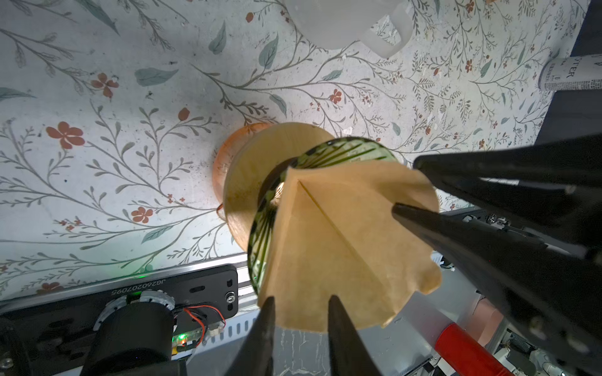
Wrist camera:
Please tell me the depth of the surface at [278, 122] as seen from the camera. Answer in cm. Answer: Approx. 23.1 cm.
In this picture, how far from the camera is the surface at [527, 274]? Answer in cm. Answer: Approx. 6.2 cm.
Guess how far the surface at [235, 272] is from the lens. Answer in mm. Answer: Approx. 254 mm.
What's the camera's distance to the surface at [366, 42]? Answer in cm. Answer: Approx. 22.4 cm.
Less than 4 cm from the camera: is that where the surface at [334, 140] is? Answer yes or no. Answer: No.
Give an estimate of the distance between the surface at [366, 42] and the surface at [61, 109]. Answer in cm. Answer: Approx. 27.0 cm.
